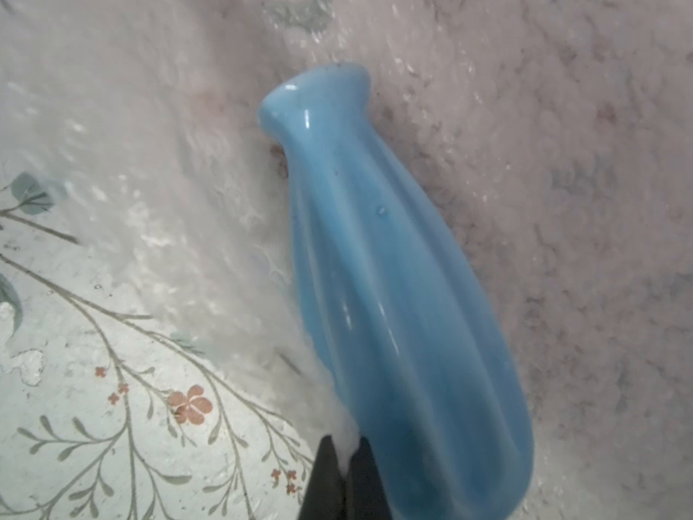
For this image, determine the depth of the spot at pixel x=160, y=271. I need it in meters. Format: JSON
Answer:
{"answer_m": 0.136}
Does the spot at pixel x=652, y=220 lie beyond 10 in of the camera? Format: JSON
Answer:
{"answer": false}
